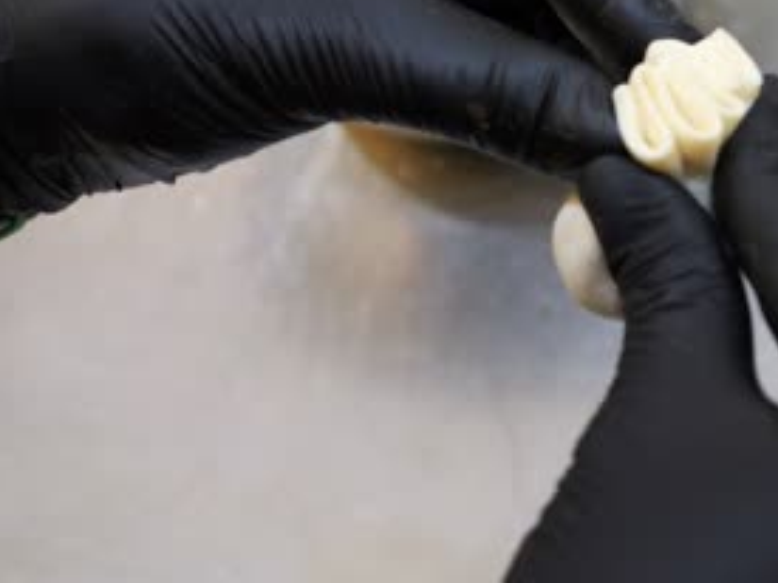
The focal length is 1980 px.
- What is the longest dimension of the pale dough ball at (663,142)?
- close to 5.0 cm
